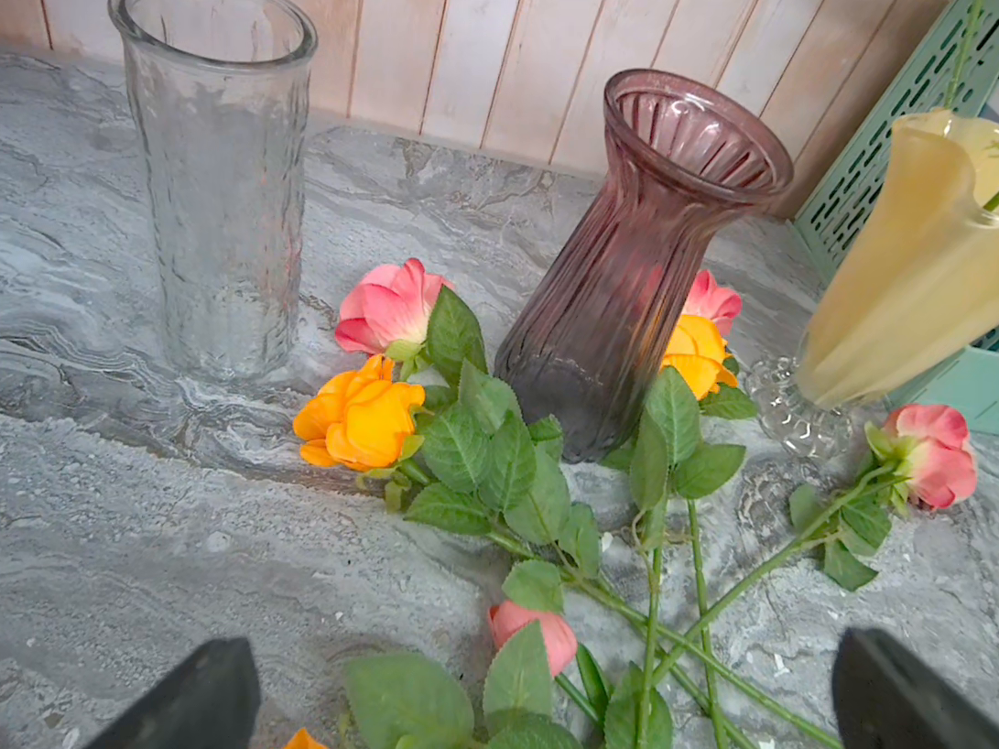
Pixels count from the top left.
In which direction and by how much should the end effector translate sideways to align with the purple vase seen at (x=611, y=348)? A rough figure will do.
Roughly 0.04 meters right.
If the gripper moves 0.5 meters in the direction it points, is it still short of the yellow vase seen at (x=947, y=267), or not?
nope
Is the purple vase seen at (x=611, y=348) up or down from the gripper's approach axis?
To aim directly at the purple vase seen at (x=611, y=348), the end effector must shift, in its own frame, down.
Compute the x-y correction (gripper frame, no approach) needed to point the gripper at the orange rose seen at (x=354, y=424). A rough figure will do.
To center the orange rose seen at (x=354, y=424) on the tool axis, the gripper moves 0.10 meters left and 0.11 meters down.
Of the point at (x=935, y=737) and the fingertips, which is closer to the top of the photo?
The fingertips are nearer the top of the photo than the point at (x=935, y=737).
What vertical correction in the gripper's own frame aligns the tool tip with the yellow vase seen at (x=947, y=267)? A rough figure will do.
For the arm to point straight at the yellow vase seen at (x=947, y=267), its up/down shift in the gripper frame is 0.05 meters down.
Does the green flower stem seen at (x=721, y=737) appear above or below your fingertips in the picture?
The green flower stem seen at (x=721, y=737) appears below the fingertips in the picture.
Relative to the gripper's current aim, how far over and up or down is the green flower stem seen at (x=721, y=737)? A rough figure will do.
0.09 meters right and 0.24 meters down in the tool frame.
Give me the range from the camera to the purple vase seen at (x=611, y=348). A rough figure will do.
0.34 meters from the camera.
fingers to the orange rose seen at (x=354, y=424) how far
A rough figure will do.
roughly 0.25 meters
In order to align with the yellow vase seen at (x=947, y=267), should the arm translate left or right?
Hmm, right.
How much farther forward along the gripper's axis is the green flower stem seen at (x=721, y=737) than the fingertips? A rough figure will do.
About 0.12 meters.
